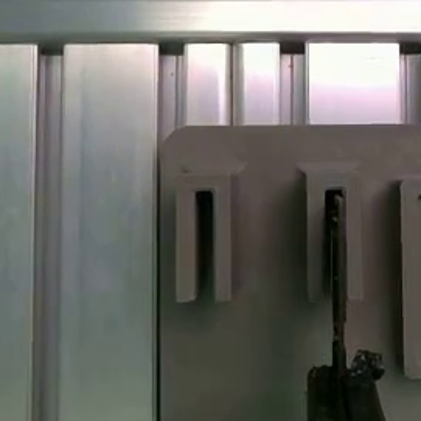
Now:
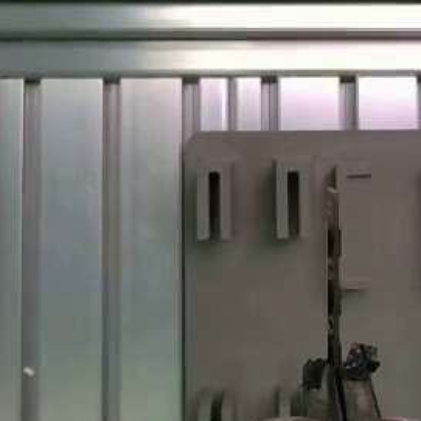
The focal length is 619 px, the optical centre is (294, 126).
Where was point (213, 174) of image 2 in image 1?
[203, 194]
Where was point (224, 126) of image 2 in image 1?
[222, 118]
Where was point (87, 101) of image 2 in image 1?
[13, 81]
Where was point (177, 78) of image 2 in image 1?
[152, 45]
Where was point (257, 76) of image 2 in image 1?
[273, 42]
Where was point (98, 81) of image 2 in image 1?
[31, 49]
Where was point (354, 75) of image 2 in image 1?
out of view
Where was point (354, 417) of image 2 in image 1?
on the gripper
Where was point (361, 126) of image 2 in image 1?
out of view
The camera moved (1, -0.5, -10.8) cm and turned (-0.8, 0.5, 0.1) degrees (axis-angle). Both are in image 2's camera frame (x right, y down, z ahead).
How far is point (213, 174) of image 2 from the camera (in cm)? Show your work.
Match in image 1: (203, 194)
Lens distortion: small
Without the rotation = (203, 194) rotated by (0.8, -0.5, -0.1) degrees = (198, 186)
Shift in x = 198 - 213 = -15 px
Pixels from centre = 198 - 294 = -96 px
Depth = (focal length * move right - pixels from centre * move ahead) / shift = (619 * 1 - (-96) * (-10.8)) / (-15) = (619 - 1036.8) / (-15) = -417.8 / (-15) = 27.9 cm
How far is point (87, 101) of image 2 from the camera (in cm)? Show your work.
Match in image 1: (13, 81)
Lens distortion: small
Without the rotation = (13, 81) rotated by (0.8, -0.5, -0.1) degrees = (6, 73)
Shift in x = 6 - 87 = -81 px
Pixels from centre = 6 - 294 = -288 px
Depth = (focal length * move right - pixels from centre * move ahead) / shift = (619 * 1 - (-288) * (-10.8)) / (-81) = (619 - 3110.4) / (-81) = -2491.4 / (-81) = 30.8 cm
